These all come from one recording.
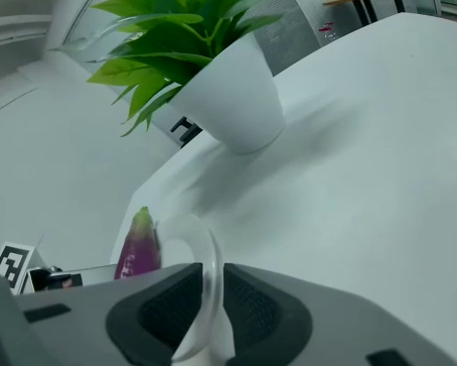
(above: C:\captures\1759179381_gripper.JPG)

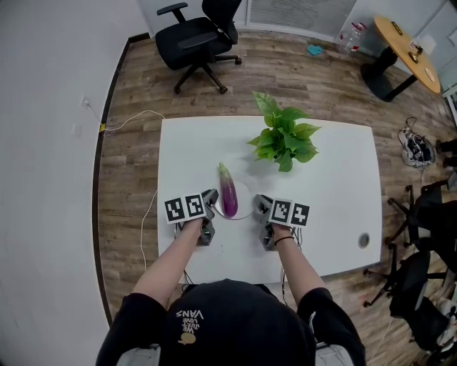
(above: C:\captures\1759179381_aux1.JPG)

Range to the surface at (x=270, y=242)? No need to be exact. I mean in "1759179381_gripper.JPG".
It's roughly 4 inches from the lens.
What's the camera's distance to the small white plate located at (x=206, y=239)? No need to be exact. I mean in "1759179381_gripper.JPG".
About 5 inches from the camera.
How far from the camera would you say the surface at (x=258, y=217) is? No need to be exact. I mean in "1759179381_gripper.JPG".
The surface at (x=258, y=217) sits about 5 inches away.
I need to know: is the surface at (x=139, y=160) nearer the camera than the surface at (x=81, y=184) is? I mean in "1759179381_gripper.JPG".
no
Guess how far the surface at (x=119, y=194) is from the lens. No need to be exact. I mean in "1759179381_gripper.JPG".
I'd estimate 49 inches.
